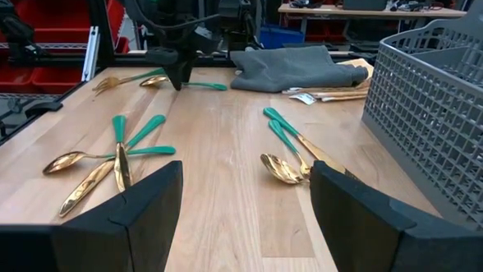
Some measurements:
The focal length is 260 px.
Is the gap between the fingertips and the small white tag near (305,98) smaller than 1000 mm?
Yep.
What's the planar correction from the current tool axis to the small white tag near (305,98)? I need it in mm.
Right 154 mm and down 78 mm.
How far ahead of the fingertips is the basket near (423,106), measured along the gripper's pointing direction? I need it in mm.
Approx. 193 mm.
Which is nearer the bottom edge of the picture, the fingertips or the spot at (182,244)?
The spot at (182,244).
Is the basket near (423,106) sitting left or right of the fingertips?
Right.
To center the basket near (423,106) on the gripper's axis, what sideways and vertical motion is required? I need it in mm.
Right 220 mm and down 29 mm.
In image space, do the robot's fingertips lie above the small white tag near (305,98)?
Nope.
